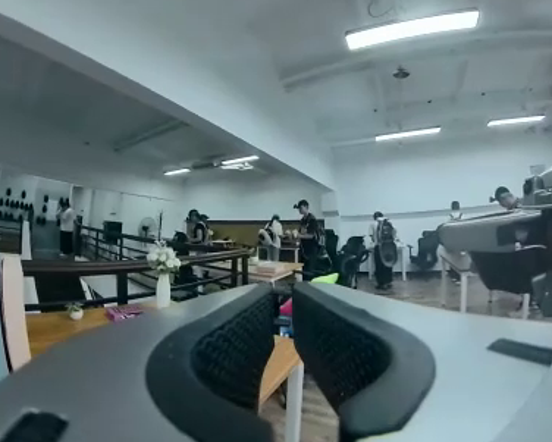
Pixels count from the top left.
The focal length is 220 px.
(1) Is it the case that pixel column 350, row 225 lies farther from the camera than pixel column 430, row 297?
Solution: Yes
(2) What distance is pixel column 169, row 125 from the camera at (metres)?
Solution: 4.02
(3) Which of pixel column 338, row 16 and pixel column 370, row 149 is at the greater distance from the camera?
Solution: pixel column 370, row 149
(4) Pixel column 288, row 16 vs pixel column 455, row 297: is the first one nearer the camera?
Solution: Yes
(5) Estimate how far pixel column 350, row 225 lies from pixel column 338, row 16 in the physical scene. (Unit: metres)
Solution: 4.20
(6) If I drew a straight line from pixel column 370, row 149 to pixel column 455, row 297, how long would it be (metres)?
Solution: 3.50
